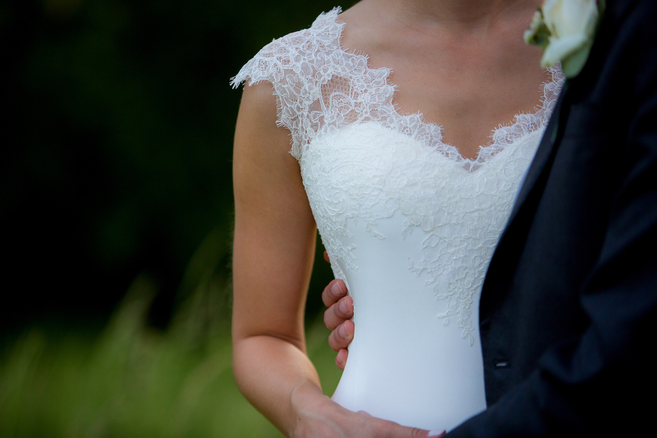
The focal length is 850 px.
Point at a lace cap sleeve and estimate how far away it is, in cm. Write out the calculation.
Location: (296, 74)
Edges: (289, 151), (322, 12)
Size in the image = sqrt((322 - 289)^2 + (151 - 12)^2) = 143 px
Physical size ≈ 13.1 cm
Depth = focal length * physical size / size in the image = 850 * 13.1 / 143 = 77.9 cm
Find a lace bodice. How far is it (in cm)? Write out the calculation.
Location: (396, 219)
Edges: (337, 9), (455, 422)
Size in the image = sqrt((455 - 337)^2 + (422 - 9)^2) = 430 px
Physical size ≈ 37.8 cm
Depth = focal length * physical size / size in the image = 850 * 37.8 / 430 = 74.7 cm
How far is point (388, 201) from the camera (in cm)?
72.6
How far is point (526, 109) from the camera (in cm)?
75.7
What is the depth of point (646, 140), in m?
0.52
